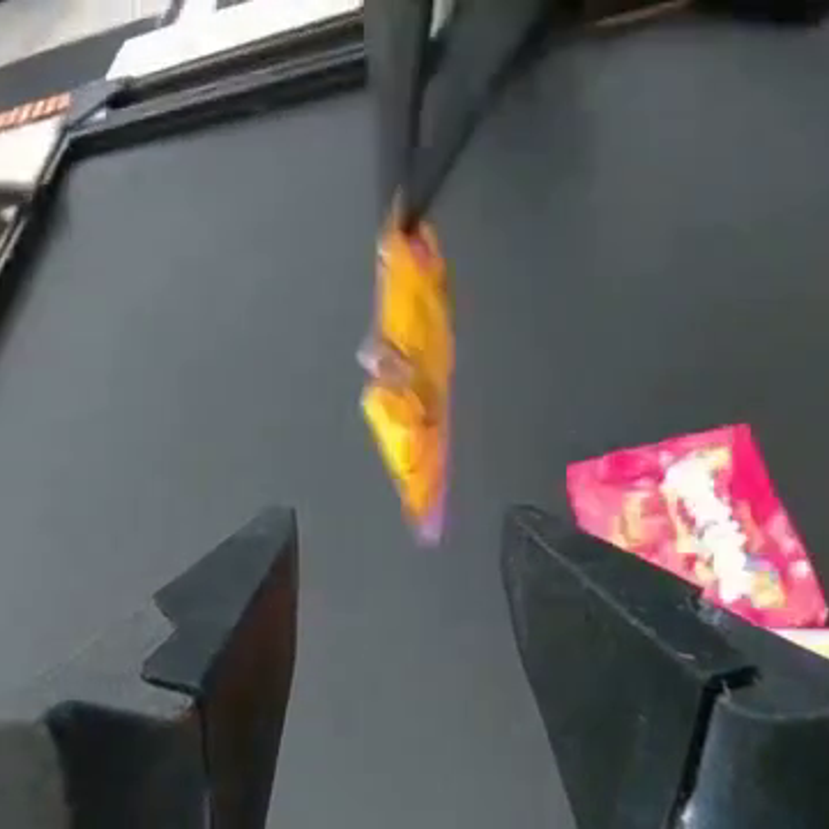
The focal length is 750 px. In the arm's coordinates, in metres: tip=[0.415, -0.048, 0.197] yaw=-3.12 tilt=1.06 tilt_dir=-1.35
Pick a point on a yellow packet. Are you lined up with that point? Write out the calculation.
Yellow packet: at (406, 355)
Where the gripper would land, going straight down: (553, 819)
Gap right in the image ≈ -0.003 m
Gap up in the image ≈ 0.068 m
Image right, in the arm's axes = (cos(yaw), sin(yaw)) = (cos(-3.12), sin(-3.12)) = (-1.000, -0.022)
Image up, in the arm's axes = (-sin(yaw), cos(yaw)) = (0.022, -1.000)
Move = gap right * image right + gap up * image up = -0.003 * (-1.000, -0.022) + 0.068 * (0.022, -1.000) = (0.004, -0.068) m
Target = tip + move = (0.415, -0.048) + (0.004, -0.068) = (0.419, -0.116) m
Distance to move = sqrt(0.004^2 + (-0.068)^2) = 0.068 m
Lined up (within 0.02 m)? 0.068 >= 0.02, so no
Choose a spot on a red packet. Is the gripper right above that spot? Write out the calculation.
Red packet: at (673, 496)
Where the gripper would land, going straight down: (553, 819)
Gap right in the image ≈ 0.068 m
Gap up in the image ≈ 0.110 m
Image right, in the arm's axes = (cos(yaw), sin(yaw)) = (cos(-3.12), sin(-3.12)) = (-1.000, -0.022)
Image up, in the arm's axes = (-sin(yaw), cos(yaw)) = (0.022, -1.000)
Move = gap right * image right + gap up * image up = 0.068 * (-1.000, -0.022) + 0.110 * (0.022, -1.000) = (-0.066, -0.111) m
Target = tip + move = (0.415, -0.048) + (-0.066, -0.111) = (0.349, -0.159) m
Distance to move = sqrt((-0.066)^2 + (-0.111)^2) = 0.129 m
Lined up (within 0.02 m)? 0.129 >= 0.02, so no
